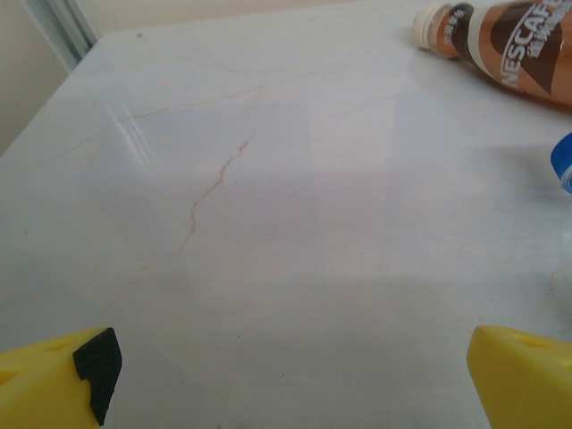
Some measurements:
Going by depth from the camera, is point (534,304) the nearer one relative to point (470,86)? Return JSON.
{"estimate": true}
Does point (116,46) fall at a range of less than 830mm from the camera? Return JSON.
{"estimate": true}
How far does the camera sit from point (295,206) in mm? Return JSON.
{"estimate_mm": 203}
